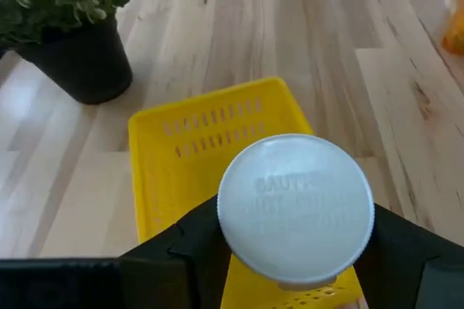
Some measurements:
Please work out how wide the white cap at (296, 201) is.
Approx. 4.3 cm

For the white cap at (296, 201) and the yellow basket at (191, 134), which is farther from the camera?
The yellow basket

